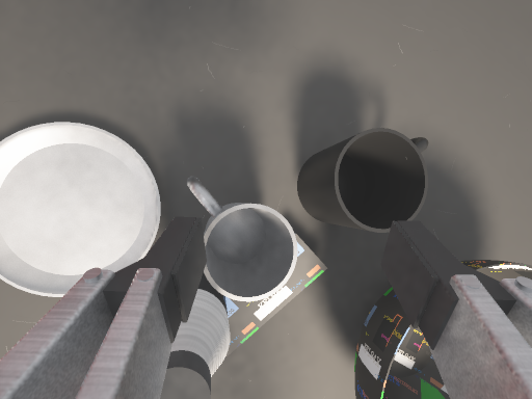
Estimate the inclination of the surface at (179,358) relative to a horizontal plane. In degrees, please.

90 degrees

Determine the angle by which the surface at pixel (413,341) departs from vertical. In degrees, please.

90 degrees

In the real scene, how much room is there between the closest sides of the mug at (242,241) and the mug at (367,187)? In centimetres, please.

4 centimetres

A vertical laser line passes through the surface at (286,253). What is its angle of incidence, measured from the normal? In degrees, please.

90 degrees

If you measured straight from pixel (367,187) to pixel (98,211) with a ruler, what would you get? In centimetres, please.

28 centimetres

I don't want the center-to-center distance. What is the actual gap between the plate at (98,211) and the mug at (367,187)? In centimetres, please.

14 centimetres

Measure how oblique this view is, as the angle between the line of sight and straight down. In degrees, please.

11 degrees

